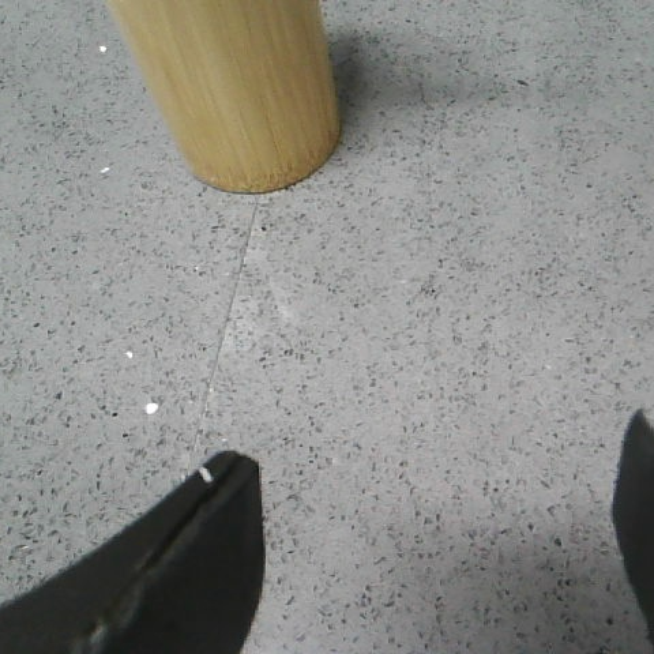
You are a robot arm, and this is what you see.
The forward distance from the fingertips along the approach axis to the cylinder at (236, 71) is 7.0 inches.
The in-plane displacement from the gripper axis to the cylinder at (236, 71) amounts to 3.0 inches left and 2.6 inches up.
